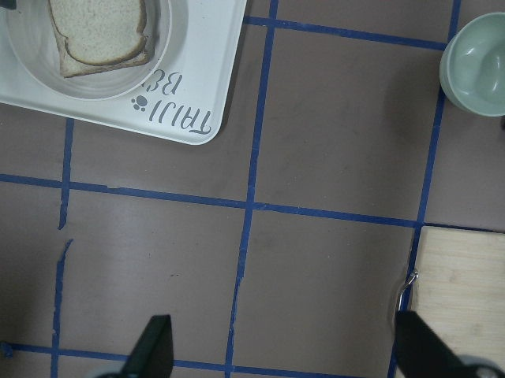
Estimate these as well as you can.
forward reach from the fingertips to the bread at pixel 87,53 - 30.4 centimeters.
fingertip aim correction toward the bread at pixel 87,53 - Left: 21.5 centimeters and up: 19.0 centimeters.
